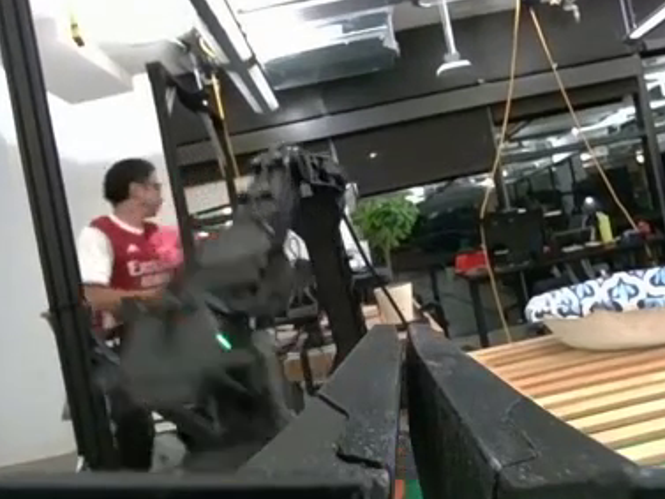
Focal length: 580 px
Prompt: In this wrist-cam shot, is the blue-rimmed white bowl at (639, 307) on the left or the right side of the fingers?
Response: right

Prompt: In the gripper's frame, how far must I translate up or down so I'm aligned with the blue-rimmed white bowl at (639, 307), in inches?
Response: down 5.0 in

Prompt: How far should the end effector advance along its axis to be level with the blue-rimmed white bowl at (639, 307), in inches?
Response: 11.6 in

